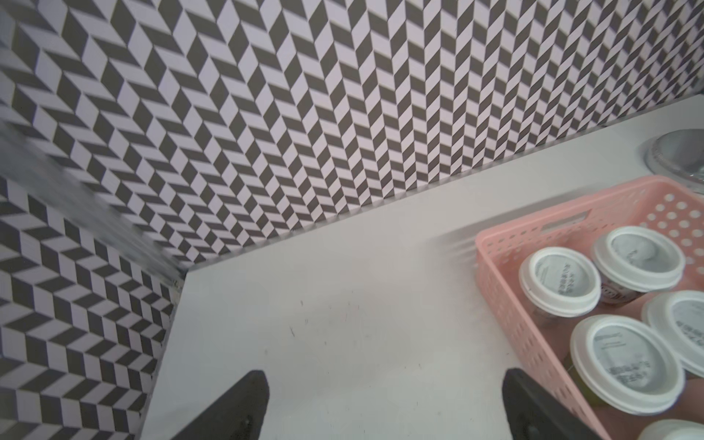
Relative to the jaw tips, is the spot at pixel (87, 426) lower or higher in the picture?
The spot at pixel (87, 426) is lower in the picture.
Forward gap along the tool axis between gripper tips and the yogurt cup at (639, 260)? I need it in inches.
The yogurt cup at (639, 260) is 6.4 in ahead.
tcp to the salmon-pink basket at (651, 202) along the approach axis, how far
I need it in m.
The salmon-pink basket at (651, 202) is 0.239 m ahead.
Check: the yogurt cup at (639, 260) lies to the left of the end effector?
nope
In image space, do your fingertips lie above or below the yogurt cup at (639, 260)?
In the photo, the fingertips are below the yogurt cup at (639, 260).
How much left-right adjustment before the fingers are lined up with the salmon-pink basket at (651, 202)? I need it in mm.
For the salmon-pink basket at (651, 202): 360 mm to the right.
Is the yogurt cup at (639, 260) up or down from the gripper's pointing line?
In the gripper's own frame, the vertical direction toward the yogurt cup at (639, 260) is down.
